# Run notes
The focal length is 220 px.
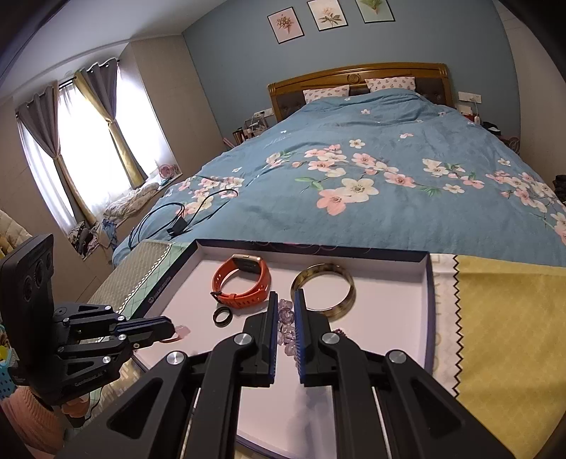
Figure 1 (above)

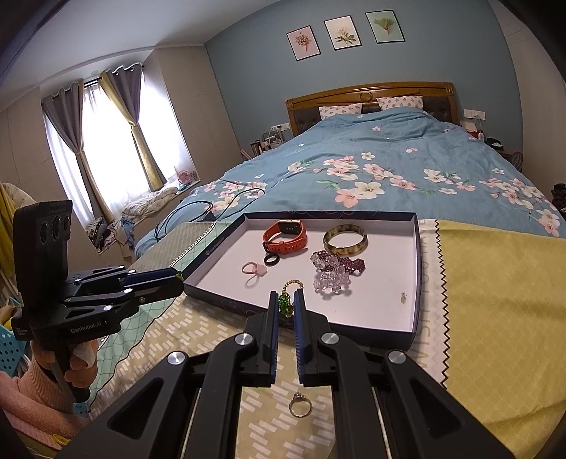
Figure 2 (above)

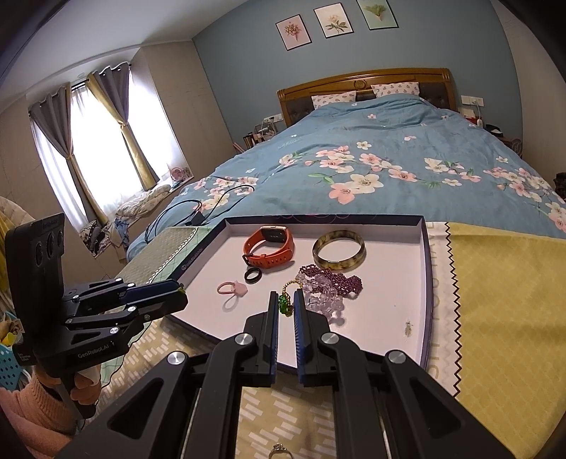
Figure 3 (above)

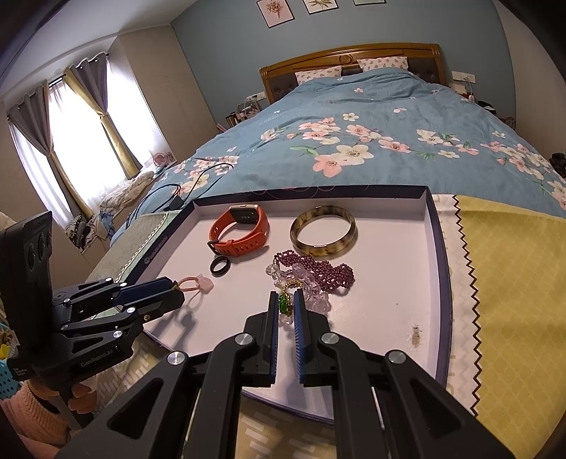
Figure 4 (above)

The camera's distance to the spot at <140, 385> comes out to 0.047 meters.
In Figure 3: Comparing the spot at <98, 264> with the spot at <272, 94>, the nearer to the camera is the spot at <98, 264>.
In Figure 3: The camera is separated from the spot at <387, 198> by 0.432 meters.
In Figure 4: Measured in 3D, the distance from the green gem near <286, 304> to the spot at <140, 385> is 0.093 meters.
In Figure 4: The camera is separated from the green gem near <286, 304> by 0.127 meters.
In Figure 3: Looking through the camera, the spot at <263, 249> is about 0.303 meters away.
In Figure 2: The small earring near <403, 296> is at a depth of 0.196 meters.
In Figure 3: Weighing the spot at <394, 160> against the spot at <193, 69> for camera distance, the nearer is the spot at <394, 160>.
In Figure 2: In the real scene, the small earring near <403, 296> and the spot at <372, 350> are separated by 0.069 meters, point to point.
